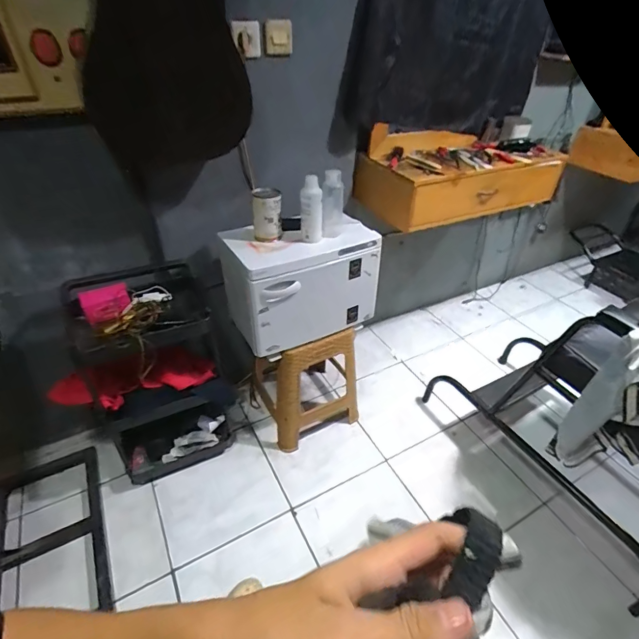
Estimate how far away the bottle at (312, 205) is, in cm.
116.9
